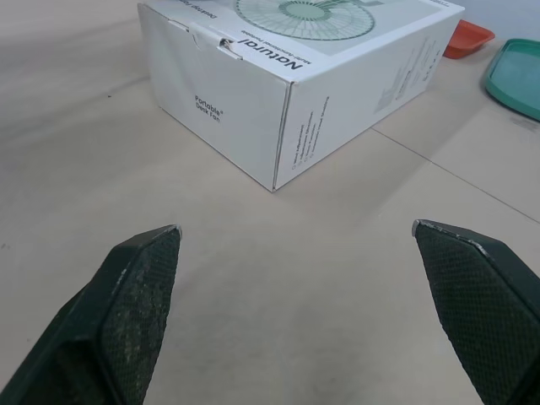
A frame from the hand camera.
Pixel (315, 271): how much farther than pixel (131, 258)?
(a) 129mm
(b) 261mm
(a) 129mm
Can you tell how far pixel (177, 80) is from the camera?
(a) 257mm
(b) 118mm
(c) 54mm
(a) 257mm
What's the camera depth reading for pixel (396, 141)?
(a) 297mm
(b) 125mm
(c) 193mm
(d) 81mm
(a) 297mm
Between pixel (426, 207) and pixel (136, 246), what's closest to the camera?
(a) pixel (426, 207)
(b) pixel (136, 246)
(b) pixel (136, 246)
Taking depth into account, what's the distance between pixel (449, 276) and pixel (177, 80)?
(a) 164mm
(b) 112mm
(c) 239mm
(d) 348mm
(c) 239mm
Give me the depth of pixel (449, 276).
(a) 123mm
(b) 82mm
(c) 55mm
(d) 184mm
(b) 82mm
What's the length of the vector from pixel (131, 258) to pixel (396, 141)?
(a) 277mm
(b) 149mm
(a) 277mm
